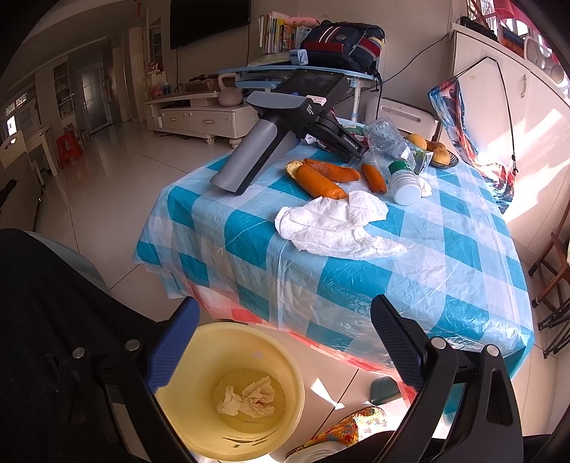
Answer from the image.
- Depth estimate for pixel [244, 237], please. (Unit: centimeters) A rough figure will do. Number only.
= 21
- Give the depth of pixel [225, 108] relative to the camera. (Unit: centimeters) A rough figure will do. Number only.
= 126
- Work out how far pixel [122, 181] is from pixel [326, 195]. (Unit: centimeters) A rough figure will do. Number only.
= 160
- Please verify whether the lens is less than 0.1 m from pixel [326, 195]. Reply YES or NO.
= NO
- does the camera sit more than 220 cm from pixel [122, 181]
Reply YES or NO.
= NO
